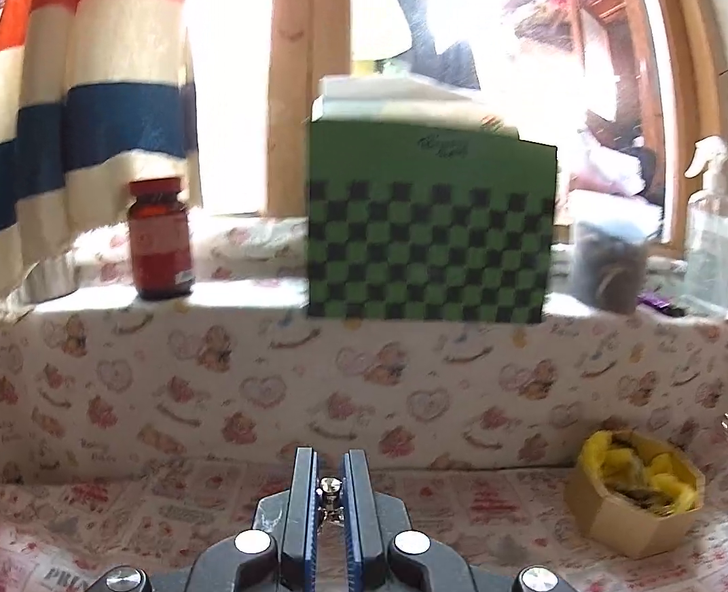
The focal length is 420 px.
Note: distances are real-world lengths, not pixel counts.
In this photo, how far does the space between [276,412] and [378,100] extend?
24.9cm

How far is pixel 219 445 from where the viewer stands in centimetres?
31.9

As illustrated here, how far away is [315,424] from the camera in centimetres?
32.0

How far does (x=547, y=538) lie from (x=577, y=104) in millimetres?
1062

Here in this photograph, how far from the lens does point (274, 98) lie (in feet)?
1.341

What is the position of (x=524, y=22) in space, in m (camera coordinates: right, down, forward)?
(0.442, -0.743, 0.885)

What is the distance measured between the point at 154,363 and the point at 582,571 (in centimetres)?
35.6

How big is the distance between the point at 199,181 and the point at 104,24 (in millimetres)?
171

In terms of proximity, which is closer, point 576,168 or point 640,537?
point 640,537

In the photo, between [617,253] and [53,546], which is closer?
[53,546]

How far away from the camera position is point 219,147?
44.4cm

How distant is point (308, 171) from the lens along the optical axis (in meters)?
0.248

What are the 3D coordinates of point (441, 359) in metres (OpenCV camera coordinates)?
(0.060, 0.047, 0.312)

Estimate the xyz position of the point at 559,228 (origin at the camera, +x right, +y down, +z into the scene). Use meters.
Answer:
(0.237, -0.087, 0.464)

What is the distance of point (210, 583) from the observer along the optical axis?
58 mm

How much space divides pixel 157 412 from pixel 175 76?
0.914ft

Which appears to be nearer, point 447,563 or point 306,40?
point 447,563

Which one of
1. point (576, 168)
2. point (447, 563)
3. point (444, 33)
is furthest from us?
point (444, 33)

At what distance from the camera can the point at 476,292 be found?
27.6 centimetres

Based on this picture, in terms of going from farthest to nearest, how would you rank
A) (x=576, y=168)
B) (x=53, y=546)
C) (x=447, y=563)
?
(x=576, y=168) → (x=53, y=546) → (x=447, y=563)

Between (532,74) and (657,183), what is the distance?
0.385 m

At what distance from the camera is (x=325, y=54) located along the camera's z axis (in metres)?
0.405

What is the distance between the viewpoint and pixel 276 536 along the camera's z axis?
0.248ft
